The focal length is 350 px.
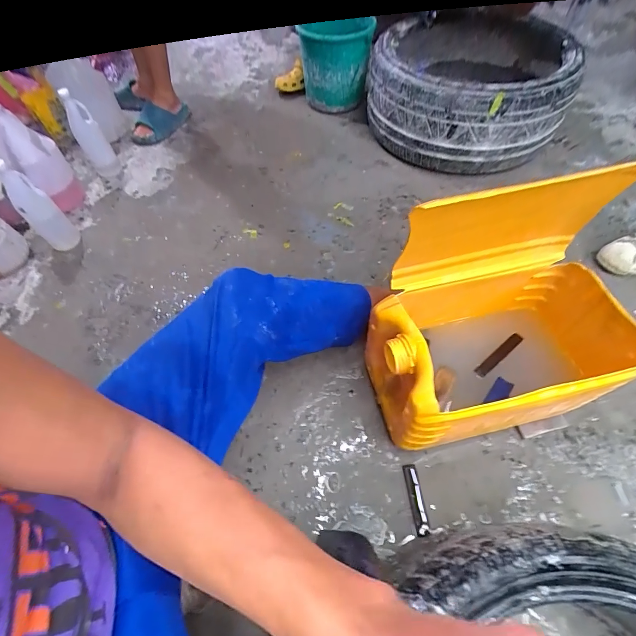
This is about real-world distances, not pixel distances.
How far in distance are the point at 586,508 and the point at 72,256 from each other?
1.372m

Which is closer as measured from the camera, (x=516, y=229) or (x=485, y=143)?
(x=516, y=229)

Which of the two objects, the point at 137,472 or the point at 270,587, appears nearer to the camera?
the point at 270,587

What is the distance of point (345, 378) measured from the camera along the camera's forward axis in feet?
2.593

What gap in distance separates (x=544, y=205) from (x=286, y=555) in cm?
50.9

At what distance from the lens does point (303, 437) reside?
0.725 m

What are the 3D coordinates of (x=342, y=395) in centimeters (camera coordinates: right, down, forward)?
(5.3, 17.0, 77.1)

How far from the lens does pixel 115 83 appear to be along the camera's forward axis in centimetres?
146.1

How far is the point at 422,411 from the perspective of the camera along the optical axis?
0.506 meters

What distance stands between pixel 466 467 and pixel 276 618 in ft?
1.951

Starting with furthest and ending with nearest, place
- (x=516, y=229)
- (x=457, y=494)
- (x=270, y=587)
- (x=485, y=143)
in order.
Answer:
(x=485, y=143) > (x=457, y=494) > (x=516, y=229) > (x=270, y=587)

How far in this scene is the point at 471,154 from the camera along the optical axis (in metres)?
1.099

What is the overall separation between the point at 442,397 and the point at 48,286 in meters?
1.049

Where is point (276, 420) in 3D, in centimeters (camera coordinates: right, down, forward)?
(-8.9, 21.8, 74.7)

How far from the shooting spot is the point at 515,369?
70.4 cm

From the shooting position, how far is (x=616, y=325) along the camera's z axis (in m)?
0.600

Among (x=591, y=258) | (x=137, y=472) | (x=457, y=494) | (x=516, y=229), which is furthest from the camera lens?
(x=591, y=258)

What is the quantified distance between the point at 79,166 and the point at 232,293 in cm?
116.6

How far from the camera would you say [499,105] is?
0.936m

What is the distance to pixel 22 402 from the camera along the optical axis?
0.685 feet

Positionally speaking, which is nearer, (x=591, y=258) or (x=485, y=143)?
(x=591, y=258)

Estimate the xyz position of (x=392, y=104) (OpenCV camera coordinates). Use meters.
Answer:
(0.226, -0.649, 1.065)

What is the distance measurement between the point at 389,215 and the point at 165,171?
0.787 meters
